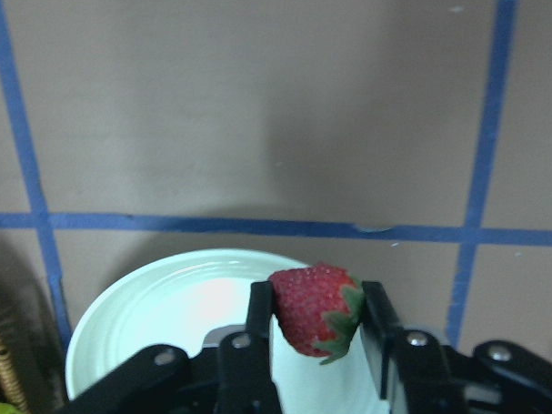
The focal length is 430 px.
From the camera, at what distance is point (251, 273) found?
24.7 centimetres

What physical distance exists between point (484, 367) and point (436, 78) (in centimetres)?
15.8

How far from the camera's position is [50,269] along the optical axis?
254 millimetres

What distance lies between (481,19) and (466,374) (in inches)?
6.94

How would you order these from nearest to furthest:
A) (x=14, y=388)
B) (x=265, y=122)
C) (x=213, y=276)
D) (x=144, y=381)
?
(x=144, y=381), (x=265, y=122), (x=213, y=276), (x=14, y=388)

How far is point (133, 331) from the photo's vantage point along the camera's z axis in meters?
0.257

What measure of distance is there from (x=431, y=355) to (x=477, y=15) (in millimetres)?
176

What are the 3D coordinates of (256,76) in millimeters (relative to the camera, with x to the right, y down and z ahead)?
(-10, -66, 217)

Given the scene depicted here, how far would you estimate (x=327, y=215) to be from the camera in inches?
9.45

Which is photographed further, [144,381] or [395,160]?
[395,160]

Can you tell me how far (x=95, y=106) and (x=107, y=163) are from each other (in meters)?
0.030

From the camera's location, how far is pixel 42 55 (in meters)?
0.215

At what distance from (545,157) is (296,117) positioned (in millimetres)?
137

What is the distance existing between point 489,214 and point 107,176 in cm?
21.4

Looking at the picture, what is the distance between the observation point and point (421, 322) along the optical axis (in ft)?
0.856

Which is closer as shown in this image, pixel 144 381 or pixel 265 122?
pixel 144 381

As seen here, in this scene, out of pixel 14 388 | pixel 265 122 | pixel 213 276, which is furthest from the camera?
pixel 14 388

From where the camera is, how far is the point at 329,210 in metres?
0.239

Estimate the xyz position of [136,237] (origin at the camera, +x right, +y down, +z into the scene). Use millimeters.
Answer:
(-80, 17, 247)

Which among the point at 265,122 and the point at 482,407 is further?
the point at 265,122

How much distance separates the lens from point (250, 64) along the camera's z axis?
0.215 metres

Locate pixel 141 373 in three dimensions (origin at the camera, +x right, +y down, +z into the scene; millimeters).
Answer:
(-31, 39, 100)

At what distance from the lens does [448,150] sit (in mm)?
227
